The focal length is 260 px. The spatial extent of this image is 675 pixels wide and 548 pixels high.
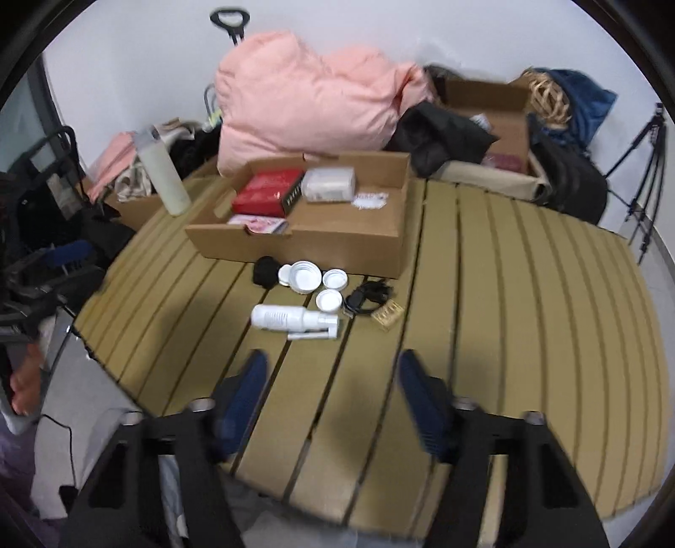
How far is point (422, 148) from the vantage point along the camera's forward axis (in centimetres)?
44.4

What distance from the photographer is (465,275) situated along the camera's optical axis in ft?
0.998

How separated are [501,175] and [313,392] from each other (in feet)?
1.709

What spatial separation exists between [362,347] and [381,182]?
30.1cm

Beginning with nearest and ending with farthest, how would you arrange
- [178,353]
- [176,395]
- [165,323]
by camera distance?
[176,395], [178,353], [165,323]

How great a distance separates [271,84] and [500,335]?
0.583m

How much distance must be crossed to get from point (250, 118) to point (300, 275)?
0.376 m

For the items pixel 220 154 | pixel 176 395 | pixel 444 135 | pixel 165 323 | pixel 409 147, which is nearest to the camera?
pixel 176 395

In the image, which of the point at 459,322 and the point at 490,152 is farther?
the point at 490,152

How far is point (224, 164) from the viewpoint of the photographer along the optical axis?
1.752ft

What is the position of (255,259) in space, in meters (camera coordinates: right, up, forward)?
(-0.113, 0.038, 0.362)

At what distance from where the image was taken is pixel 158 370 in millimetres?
279

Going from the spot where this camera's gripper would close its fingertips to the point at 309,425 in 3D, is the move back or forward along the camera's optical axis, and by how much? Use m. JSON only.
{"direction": "forward", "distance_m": 0.095}

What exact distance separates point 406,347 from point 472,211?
0.272m

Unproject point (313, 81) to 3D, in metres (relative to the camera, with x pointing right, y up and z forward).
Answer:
(-0.042, 0.421, 0.411)

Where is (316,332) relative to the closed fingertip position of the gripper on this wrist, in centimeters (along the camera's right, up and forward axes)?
(-2.0, -1.4, 14.8)

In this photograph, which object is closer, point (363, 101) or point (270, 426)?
point (270, 426)

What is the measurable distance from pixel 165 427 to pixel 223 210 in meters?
0.446

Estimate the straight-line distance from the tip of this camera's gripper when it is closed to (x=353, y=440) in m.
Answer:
0.135

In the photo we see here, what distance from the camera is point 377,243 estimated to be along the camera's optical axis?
27.5 cm

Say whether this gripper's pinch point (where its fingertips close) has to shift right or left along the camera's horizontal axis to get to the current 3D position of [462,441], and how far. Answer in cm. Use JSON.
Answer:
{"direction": "right", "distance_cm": 3.6}

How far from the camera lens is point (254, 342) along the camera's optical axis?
28.9 cm

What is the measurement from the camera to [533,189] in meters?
0.401

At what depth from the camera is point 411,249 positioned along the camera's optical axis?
34.3 cm

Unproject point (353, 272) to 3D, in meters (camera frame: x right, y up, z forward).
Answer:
(0.025, 0.016, 0.327)

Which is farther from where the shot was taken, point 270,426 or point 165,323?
point 165,323

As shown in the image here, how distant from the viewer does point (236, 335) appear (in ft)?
0.978
